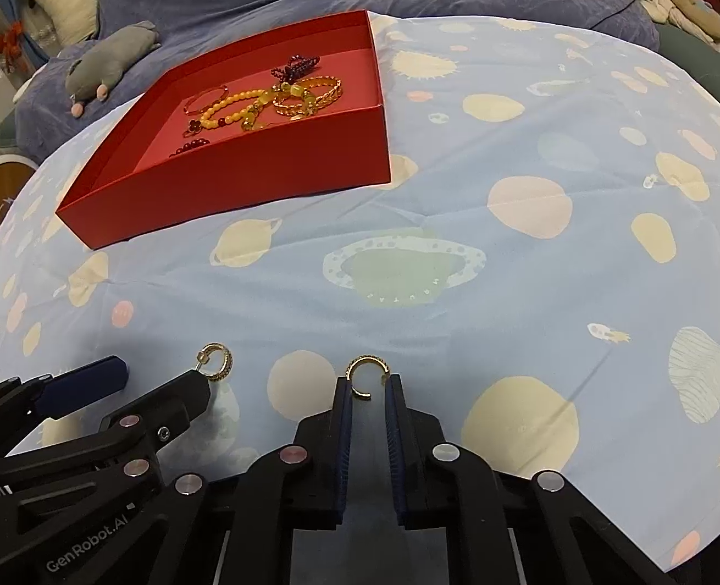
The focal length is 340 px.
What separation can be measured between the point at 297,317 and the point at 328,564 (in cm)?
10.5

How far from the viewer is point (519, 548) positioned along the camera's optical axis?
5.8 cm

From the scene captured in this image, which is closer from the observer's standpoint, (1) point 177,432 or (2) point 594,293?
(1) point 177,432

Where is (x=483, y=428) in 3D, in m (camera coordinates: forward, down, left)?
(0.111, 0.049, -0.045)

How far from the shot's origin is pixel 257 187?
0.588ft

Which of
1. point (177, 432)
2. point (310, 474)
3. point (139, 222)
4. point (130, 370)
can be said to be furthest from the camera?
point (139, 222)

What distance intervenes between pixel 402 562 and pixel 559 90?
335mm

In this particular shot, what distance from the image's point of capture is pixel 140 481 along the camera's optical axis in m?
0.060

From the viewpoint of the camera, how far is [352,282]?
15.3cm

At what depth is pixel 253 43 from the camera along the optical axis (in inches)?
11.20

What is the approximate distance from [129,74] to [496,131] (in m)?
1.192

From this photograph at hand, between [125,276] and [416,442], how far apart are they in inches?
8.17

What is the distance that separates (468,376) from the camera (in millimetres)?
123

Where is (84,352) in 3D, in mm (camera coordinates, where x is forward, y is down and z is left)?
(165, 37, 179)

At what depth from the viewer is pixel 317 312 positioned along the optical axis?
149 mm

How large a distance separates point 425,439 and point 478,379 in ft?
0.146

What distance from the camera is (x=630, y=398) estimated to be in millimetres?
102

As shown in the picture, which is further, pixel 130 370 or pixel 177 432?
pixel 130 370

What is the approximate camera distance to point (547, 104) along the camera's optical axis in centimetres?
20.5

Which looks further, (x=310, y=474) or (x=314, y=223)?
(x=314, y=223)

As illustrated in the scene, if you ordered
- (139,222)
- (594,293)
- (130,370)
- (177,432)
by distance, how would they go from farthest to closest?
(139,222) > (130,370) > (594,293) > (177,432)

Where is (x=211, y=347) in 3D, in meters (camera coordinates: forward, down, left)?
(0.148, 0.025, 0.070)

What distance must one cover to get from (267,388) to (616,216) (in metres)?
0.198
